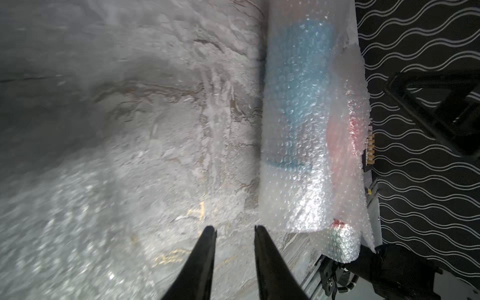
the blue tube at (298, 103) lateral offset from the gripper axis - 7.6 cm to the right
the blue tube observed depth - 20.7 cm
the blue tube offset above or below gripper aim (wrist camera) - 3.6 cm up
